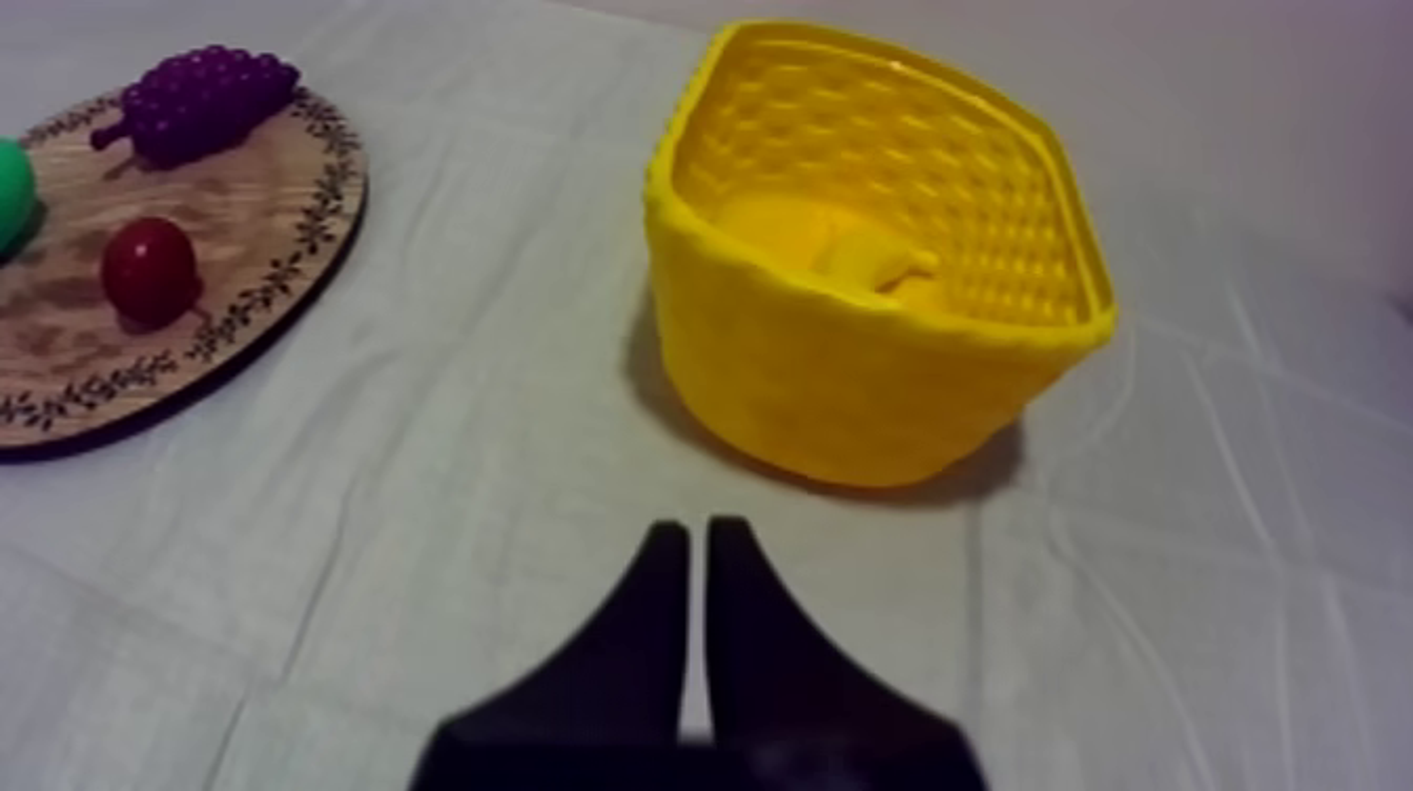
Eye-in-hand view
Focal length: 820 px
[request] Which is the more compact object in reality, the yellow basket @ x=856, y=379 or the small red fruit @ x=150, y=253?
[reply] The small red fruit.
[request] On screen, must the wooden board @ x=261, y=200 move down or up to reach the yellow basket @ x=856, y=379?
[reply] Down.
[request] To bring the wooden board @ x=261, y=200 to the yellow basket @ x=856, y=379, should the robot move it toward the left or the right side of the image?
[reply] Right.
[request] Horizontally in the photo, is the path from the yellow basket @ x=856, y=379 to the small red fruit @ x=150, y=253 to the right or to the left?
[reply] Left.
